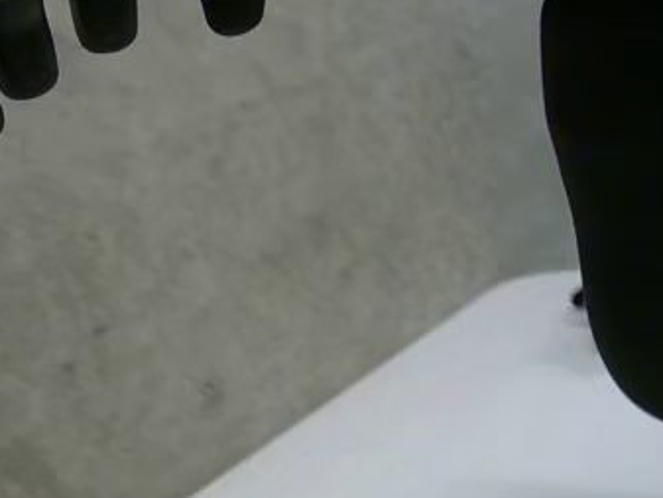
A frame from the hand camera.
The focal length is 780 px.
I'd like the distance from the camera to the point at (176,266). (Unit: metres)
0.678
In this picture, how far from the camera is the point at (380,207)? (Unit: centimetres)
84.3
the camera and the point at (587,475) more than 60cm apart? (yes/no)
No
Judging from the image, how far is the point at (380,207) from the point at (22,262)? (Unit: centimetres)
39.4
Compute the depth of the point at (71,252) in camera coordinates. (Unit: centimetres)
61.1
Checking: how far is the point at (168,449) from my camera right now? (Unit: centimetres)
65.7
